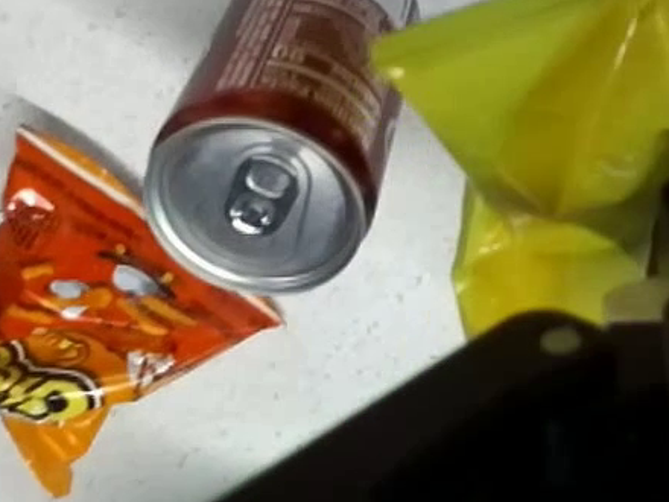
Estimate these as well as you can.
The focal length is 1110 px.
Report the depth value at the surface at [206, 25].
0.366 metres.

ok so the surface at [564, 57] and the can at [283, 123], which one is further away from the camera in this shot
The can at [283, 123].

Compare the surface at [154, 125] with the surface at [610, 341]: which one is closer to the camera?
The surface at [610, 341].

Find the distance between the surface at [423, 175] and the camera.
0.391 metres.

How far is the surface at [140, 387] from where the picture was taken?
0.410 metres.

